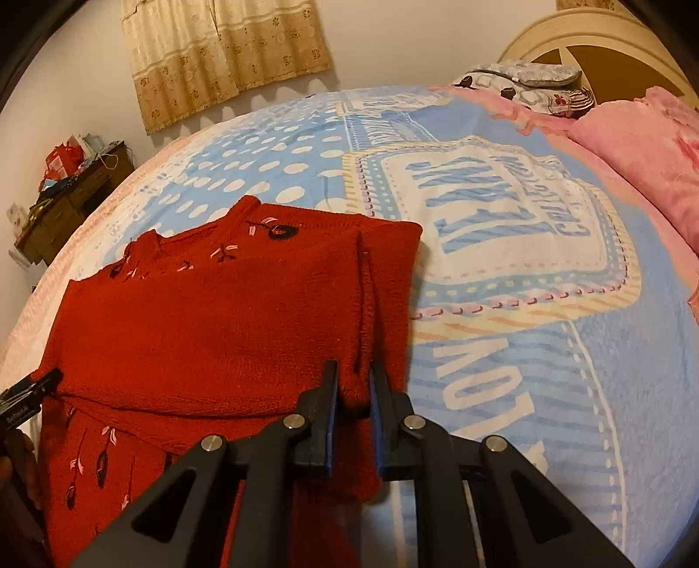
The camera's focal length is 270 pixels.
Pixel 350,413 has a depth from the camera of 4.2 inches.
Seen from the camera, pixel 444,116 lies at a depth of 16.4 inches.
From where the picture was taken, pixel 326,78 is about 54.5 inches away.
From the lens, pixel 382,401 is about 3.4 inches away.
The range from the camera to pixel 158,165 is 24.2 inches.
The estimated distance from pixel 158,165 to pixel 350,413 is 36.8 inches.
